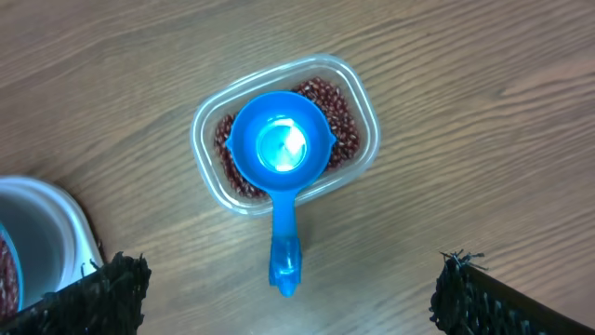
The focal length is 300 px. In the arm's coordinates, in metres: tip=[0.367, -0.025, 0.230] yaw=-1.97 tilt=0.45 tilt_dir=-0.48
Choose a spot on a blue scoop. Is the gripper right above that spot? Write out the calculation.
Blue scoop: at (282, 140)
Going straight down, the gripper lands at: (288, 211)
Error right in the image: about -0.007 m
Error up in the image: about 0.065 m
Image right, in the arm's axes = (cos(yaw), sin(yaw)) = (cos(-1.97), sin(-1.97)) = (-0.389, -0.921)
Image up, in the arm's axes = (-sin(yaw), cos(yaw)) = (0.921, -0.389)
Move = error right * image right + error up * image up = -0.007 * (-0.389, -0.921) + 0.065 * (0.921, -0.389) = (0.063, -0.019) m
Goal = tip + move = (0.367, -0.025) + (0.063, -0.019) = (0.430, -0.044) m
Distance to move = sqrt(0.063^2 + (-0.019)^2) = 0.066 m
Lined up (within 0.02 m)? 0.066 >= 0.02, so no
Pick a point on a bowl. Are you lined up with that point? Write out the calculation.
Bowl: at (277, 78)
Going straight down, the gripper lands at: (288, 211)
Error right in the image: about -0.011 m
Error up in the image: about 0.115 m
Image right, in the arm's axes = (cos(yaw), sin(yaw)) = (cos(-1.97), sin(-1.97)) = (-0.389, -0.921)
Image up, in the arm's axes = (-sin(yaw), cos(yaw)) = (0.921, -0.389)
Move = error right * image right + error up * image up = -0.011 * (-0.389, -0.921) + 0.115 * (0.921, -0.389) = (0.110, -0.035) m
Goal = tip + move = (0.367, -0.025) + (0.110, -0.035) = (0.477, -0.060) m
Distance to move = sqrt(0.110^2 + (-0.035)^2) = 0.115 m
Lined up (within 0.02 m)? 0.115 >= 0.02, so no
